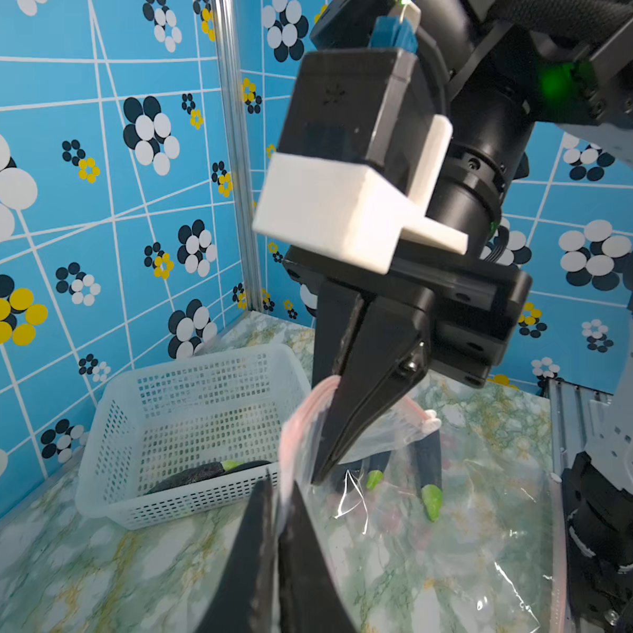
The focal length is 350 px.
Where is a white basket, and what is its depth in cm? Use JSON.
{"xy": [182, 414], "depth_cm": 70.4}
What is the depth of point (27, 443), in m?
0.601
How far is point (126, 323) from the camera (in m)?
0.730
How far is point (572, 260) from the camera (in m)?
0.632
